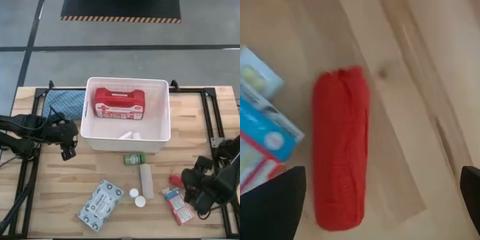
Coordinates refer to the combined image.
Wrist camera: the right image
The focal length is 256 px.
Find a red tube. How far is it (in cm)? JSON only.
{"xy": [340, 146], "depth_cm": 18.1}
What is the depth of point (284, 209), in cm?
8.3
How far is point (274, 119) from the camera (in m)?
0.179
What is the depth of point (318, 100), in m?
0.181
